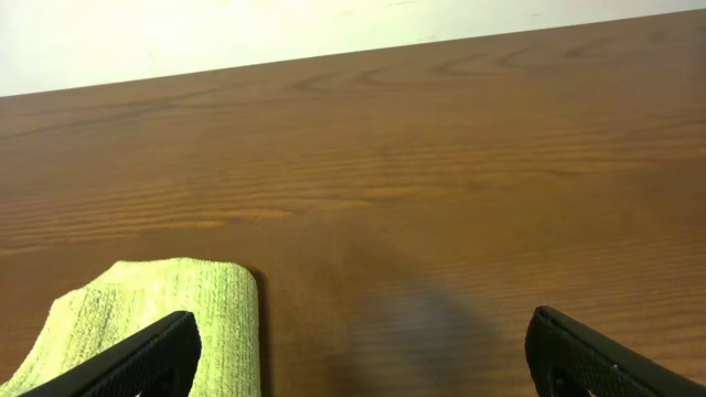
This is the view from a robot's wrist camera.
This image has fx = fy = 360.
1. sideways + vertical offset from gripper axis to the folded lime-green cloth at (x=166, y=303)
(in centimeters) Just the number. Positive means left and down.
[+11.9, +8.5]
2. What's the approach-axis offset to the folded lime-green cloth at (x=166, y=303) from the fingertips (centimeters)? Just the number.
10.1
